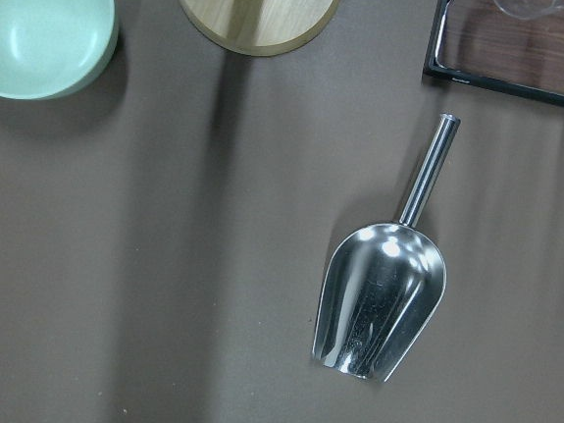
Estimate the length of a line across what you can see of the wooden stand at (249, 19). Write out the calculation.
Actual span: about 12.0 cm
Opposite edges: (190, 19), (330, 19)
Apparent span = 330 - 190 = 140 px
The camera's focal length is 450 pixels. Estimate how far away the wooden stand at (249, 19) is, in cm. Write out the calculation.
Distance from the camera = focal length * actual span / apparent span = 450 * 12.0 / 140 = 38.6 cm
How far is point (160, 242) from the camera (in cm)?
40.0
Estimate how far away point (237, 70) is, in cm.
40.0
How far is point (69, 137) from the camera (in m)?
0.393
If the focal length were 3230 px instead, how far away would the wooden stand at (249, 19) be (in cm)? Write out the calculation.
Distance from the camera = focal length * actual span / apparent span = 3230 * 12.0 / 140 = 276.9 cm
